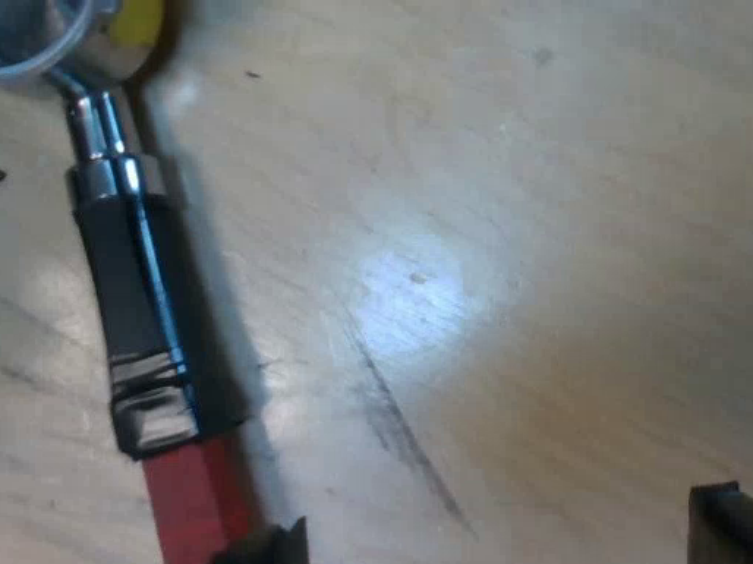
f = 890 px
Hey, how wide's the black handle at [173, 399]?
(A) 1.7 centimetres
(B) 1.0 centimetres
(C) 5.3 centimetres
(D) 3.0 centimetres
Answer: D
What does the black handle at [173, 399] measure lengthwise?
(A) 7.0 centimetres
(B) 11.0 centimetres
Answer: A
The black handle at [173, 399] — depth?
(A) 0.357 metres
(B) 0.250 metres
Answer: B
